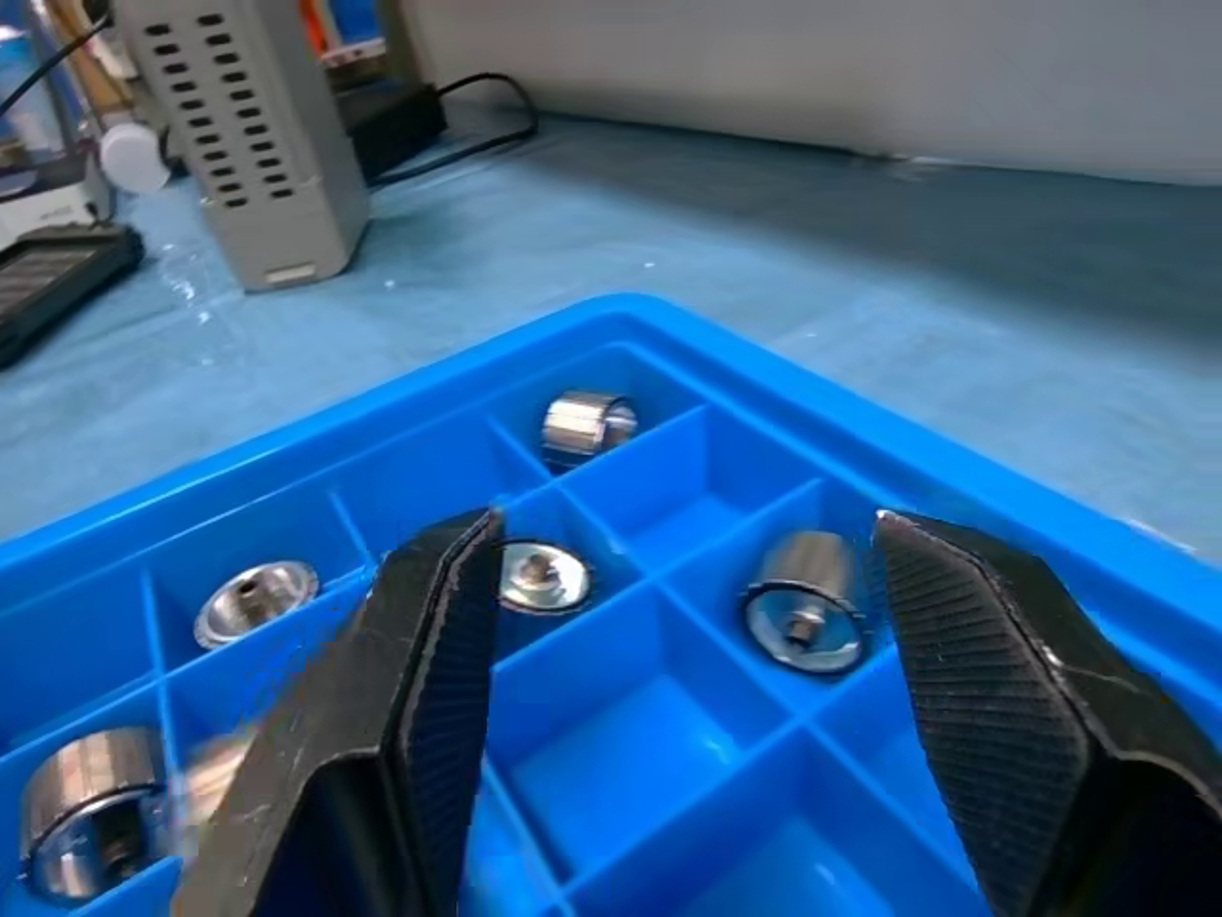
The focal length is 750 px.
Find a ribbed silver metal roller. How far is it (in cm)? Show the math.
Position in the image: (587, 425)
Endpoints: (542, 442), (628, 401)
Span in pixels = √((628 - 542)² + (442 - 401)²) = 95 px
Real span ≈ 3.2 cm
Depth = focal length × real span / span in pixels = 750 × 3.2 / 95 = 25.3 cm
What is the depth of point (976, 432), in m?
0.258
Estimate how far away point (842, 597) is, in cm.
17.7
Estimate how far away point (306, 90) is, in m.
0.475
